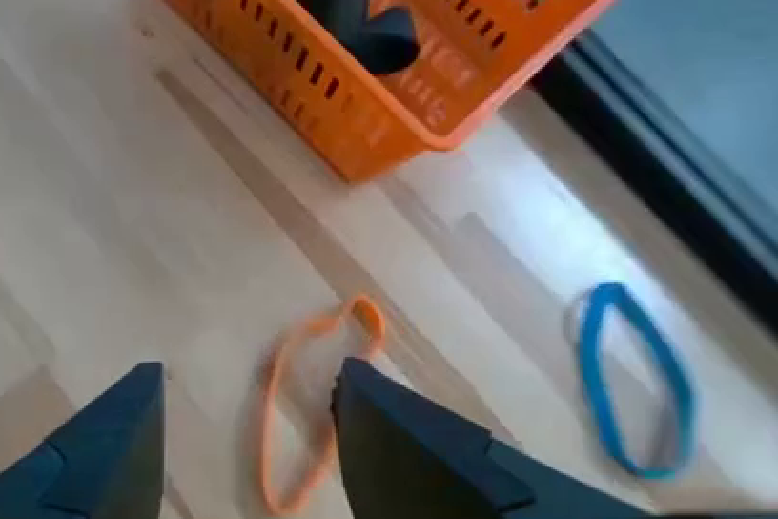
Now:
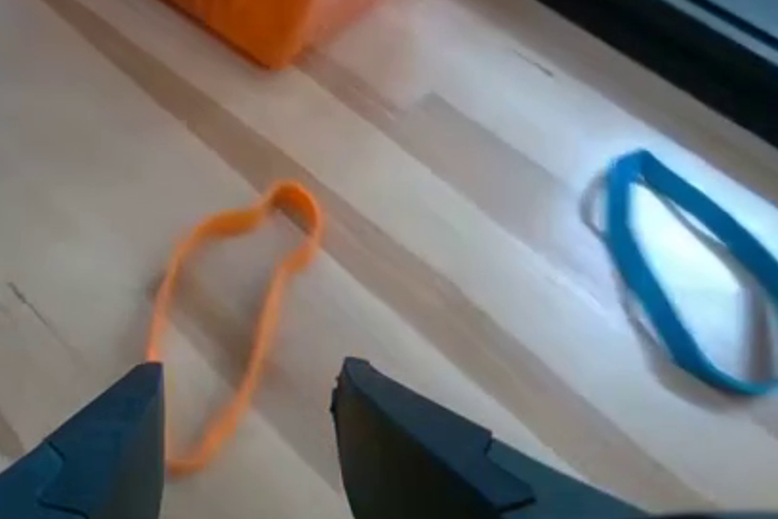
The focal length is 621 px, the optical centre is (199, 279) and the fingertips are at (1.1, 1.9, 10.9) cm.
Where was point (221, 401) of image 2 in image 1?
[308, 465]
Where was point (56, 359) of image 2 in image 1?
[197, 426]
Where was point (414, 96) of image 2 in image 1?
[457, 214]
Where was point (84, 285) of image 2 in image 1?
[215, 370]
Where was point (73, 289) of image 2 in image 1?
[207, 373]
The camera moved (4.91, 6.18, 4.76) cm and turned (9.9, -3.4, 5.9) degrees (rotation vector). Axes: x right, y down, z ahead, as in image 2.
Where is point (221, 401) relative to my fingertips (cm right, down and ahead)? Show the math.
In image 1: (308, 465)
Lens distortion: small
Without the rotation = (308, 465) rotated by (-9.9, 3.4, -5.9) degrees = (382, 577)
Disparity in y = 577 - 401 = 176 px
Pixels from centre = 577 - 279 = 298 px
Depth = (focal length * move down - pixels from centre * move ahead) / disparity = (621 * 6.18 - 298 * 4.76) / 176 = (3837.78 - 1418.48) / 176 = 2419.3 / 176 = 13.7 cm
Right of the camera = (x - centre x) * depth / focal length = (221 - 199) * 13.7 / 621 = 0.5 cm
Down from the camera = (y - centre y) * depth / focal length = (401 - 279) * 13.7 / 621 = 2.7 cm
From the fingertips = (right, down, depth) - fingertips = (0.5, 2.7, 13.7) - (1.1, 1.9, 10.9) = (-0.6, 0.8, 2.8) cm
Between the fingers? no
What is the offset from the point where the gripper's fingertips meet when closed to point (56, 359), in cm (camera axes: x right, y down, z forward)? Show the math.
In image 1: (197, 426)
Lens distortion: small
Without the rotation = (197, 426) rotated by (-9.9, 3.4, -5.9) degrees = (257, 543)
Disparity in x = 257 - 56 = 201 px
Pixels from centre = 257 - 199 = 58 px
Depth = (focal length * move right - pixels from centre * move ahead) / disparity = (621 * 4.91 - 58 * 4.76) / 201 = (3049.11 - 276.08) / 201 = 2773.03 / 201 = 13.8 cm
Right of the camera = (x - centre x) * depth / focal length = (56 - 199) * 13.8 / 621 = -3.2 cm
Down from the camera = (y - centre y) * depth / focal length = (359 - 279) * 13.8 / 621 = 1.8 cm
From the fingertips = (right, down, depth) - fingertips = (-3.2, 1.8, 13.8) - (1.1, 1.9, 10.9) = (-4.3, -0.1, 2.9) cm
Between the fingers? no
